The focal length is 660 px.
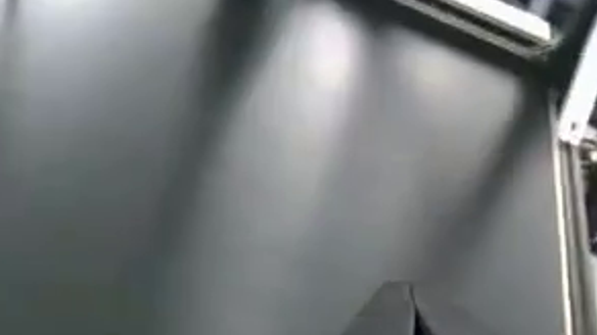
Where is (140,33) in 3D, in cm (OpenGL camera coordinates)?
(-12.5, 10.6, -54.5)

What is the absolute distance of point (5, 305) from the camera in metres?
0.329

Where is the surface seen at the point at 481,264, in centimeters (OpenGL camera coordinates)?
(12.8, -6.8, -45.0)

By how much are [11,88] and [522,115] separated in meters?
0.447

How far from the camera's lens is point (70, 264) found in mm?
357

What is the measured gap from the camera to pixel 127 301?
0.350 meters

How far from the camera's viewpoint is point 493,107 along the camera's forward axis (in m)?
0.629

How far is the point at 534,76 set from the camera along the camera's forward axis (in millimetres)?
711

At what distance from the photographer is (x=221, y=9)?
0.615 meters

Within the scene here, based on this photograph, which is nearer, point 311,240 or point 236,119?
point 311,240

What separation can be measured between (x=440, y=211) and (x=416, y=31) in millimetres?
284

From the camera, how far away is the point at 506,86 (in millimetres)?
675

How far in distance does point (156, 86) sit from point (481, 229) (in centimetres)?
26.1

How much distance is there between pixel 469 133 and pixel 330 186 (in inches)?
6.90

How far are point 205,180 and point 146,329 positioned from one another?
4.77 inches

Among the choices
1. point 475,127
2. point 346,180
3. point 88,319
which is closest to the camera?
point 88,319

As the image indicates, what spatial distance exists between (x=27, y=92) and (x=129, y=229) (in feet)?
0.441

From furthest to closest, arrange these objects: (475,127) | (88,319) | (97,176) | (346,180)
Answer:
(475,127), (346,180), (97,176), (88,319)

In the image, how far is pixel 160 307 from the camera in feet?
1.155

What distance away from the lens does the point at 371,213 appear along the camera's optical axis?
459 mm

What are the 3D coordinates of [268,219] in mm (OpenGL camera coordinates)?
(-18, -34, -425)

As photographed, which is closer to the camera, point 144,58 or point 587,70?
point 144,58

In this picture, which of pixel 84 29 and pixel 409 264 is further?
pixel 84 29
